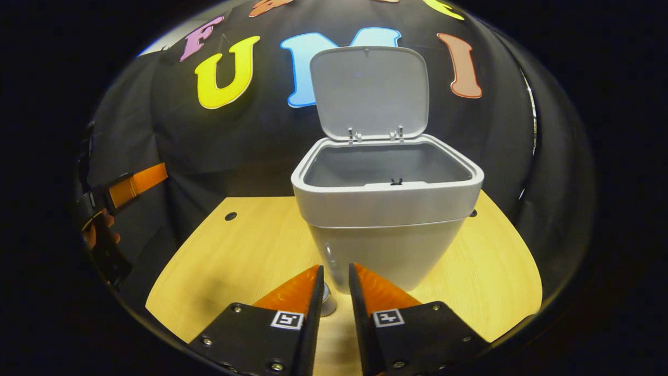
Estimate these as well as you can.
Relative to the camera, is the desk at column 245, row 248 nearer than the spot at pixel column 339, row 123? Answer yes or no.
no

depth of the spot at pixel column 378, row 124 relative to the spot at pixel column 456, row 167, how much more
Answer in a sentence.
Relative to the camera, the spot at pixel column 378, row 124 is deeper than the spot at pixel column 456, row 167 by 4.0 inches.

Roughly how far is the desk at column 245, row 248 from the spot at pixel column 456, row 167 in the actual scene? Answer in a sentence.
The spot at pixel column 456, row 167 lies at a distance from the desk at column 245, row 248 of about 21.2 inches.

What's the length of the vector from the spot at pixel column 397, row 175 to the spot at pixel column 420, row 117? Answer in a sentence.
The segment joining the spot at pixel column 397, row 175 and the spot at pixel column 420, row 117 has a length of 5.5 inches.

